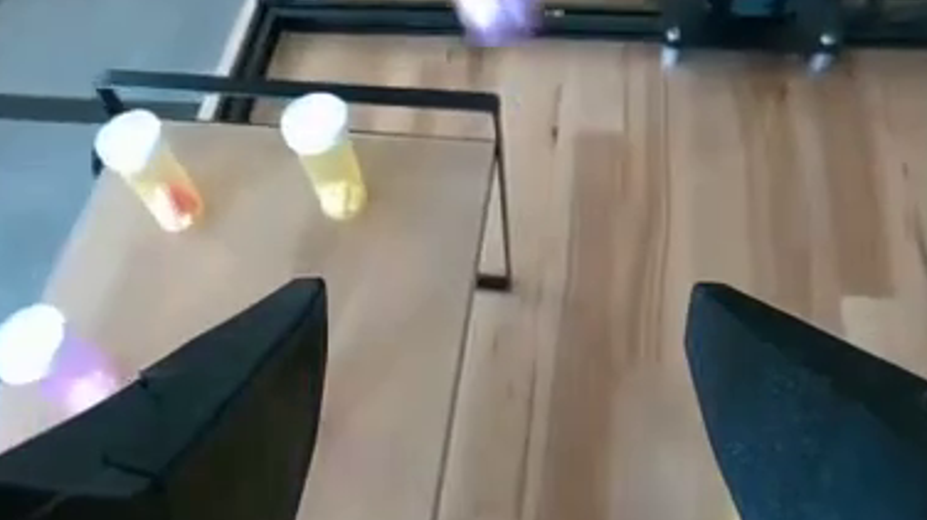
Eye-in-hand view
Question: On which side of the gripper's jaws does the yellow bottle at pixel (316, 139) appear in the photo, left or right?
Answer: Left

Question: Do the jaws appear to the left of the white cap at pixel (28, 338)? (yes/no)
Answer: No

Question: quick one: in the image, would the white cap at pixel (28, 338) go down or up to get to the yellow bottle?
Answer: Up

